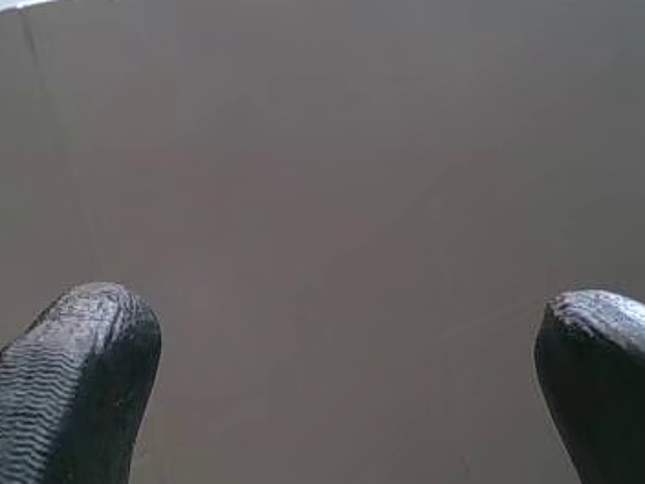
I want the one farther from the camera, the surface at (517, 110) or the surface at (35, 409).
[A] the surface at (517, 110) [B] the surface at (35, 409)
[A] the surface at (517, 110)
how far away is the surface at (517, 110) from the surface at (98, 195)
[A] 94 cm [B] 26 cm [C] 13 cm [D] 49 cm
[B] 26 cm
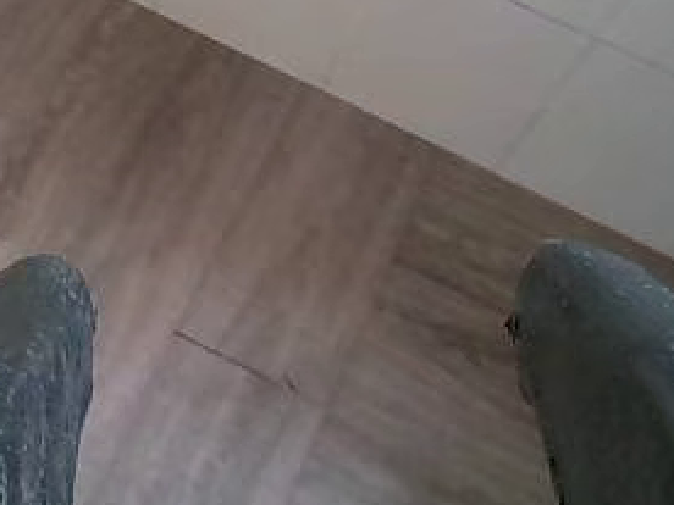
I want the one farther from the camera, the surface at (443, 211) or the surface at (135, 291).
[A] the surface at (135, 291) [B] the surface at (443, 211)
[B] the surface at (443, 211)
how far away is the surface at (135, 291) from the surface at (306, 232)
[A] 50 cm [B] 17 cm [C] 86 cm [D] 29 cm
[B] 17 cm
